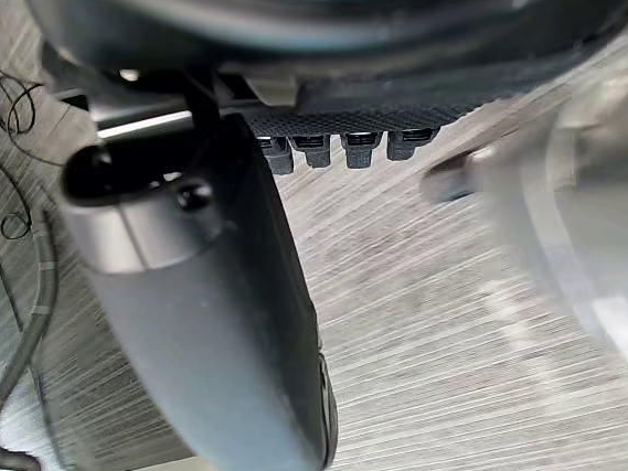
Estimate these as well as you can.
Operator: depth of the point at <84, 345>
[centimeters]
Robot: 107.6 centimetres.
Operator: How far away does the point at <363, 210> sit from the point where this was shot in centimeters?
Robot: 60.7 centimetres.
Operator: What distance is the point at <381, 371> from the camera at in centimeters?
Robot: 69.7 centimetres.
